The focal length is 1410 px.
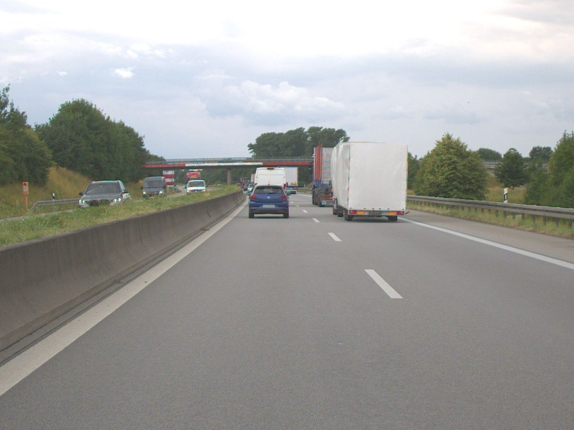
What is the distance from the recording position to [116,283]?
19.6m

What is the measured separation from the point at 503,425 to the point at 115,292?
409 inches

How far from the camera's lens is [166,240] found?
28.8 meters

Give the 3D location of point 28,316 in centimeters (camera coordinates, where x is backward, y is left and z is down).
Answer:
(-1365, 249, 97)

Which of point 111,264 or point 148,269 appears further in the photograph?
point 148,269

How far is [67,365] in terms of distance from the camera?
11703 mm

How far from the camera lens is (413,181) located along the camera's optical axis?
5243 centimetres

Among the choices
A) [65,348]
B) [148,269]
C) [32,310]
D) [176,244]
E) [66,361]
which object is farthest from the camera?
[176,244]

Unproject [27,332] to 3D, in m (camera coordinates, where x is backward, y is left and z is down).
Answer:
(-13.24, 2.42, 1.09)

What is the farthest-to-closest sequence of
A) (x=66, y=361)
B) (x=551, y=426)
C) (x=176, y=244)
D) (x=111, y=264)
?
(x=176, y=244) > (x=111, y=264) > (x=66, y=361) > (x=551, y=426)

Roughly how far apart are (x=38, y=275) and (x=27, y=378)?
418 cm

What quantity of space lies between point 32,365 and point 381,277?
1096 centimetres

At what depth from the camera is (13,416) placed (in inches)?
354

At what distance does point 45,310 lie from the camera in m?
14.4

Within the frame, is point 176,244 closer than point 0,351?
No

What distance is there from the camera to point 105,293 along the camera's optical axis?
18.4 meters

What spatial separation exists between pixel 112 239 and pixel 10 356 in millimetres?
9187

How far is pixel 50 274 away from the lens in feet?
51.1

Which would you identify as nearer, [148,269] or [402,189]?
[148,269]

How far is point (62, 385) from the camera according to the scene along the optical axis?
34.0 ft

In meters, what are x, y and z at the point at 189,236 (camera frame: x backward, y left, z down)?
(-34.02, 2.34, 0.51)

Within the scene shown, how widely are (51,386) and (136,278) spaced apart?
11123 millimetres

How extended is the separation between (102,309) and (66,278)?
62 cm
